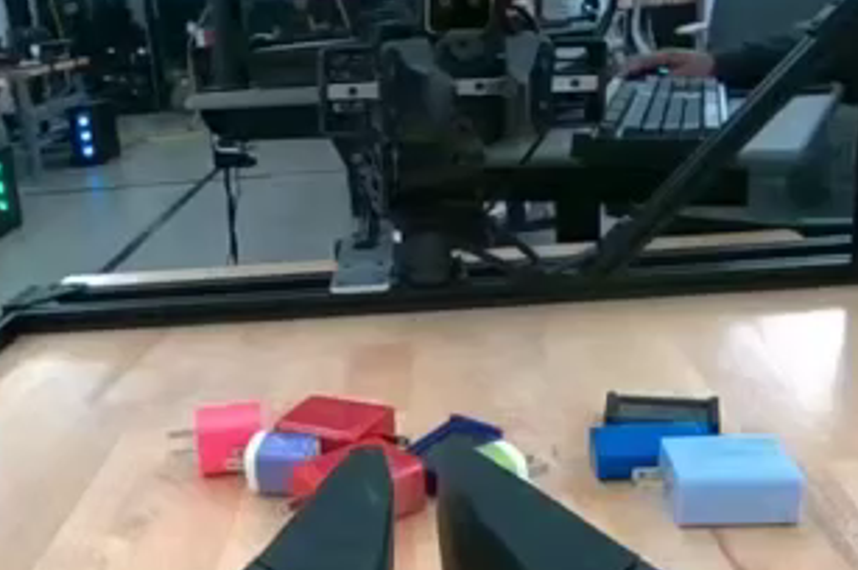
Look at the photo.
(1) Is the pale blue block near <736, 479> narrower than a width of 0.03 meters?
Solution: No.
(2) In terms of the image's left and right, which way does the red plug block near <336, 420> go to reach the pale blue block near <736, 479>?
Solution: Right.
